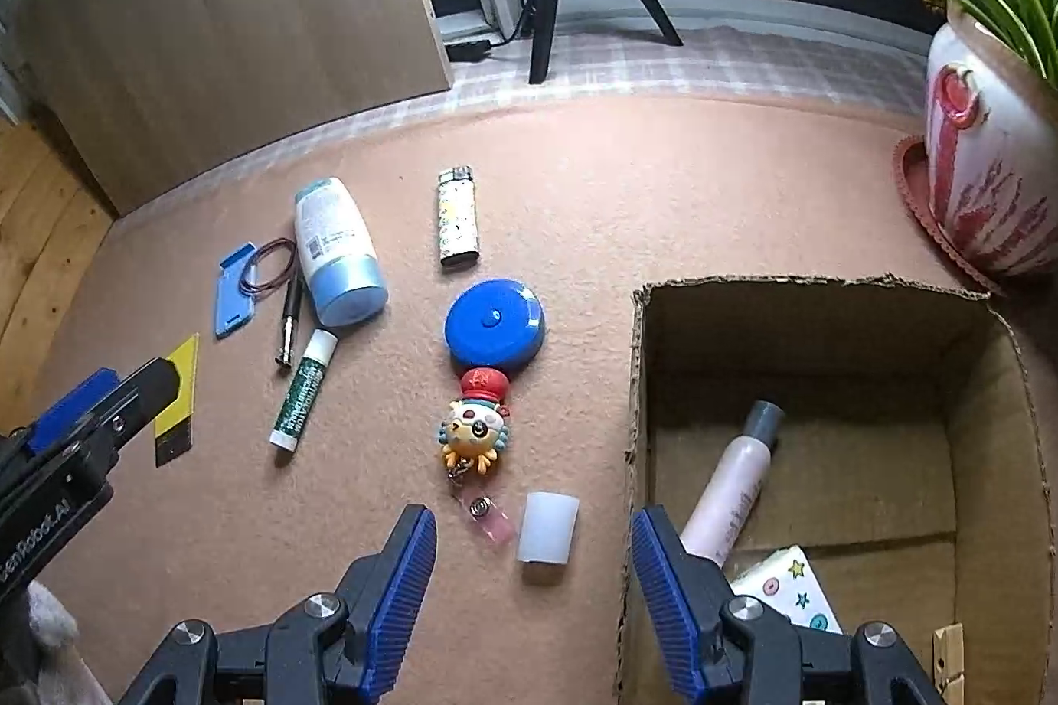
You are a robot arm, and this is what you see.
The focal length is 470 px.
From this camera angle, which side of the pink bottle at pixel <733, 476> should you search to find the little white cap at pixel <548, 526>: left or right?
left
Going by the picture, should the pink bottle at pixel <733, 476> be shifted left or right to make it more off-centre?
right
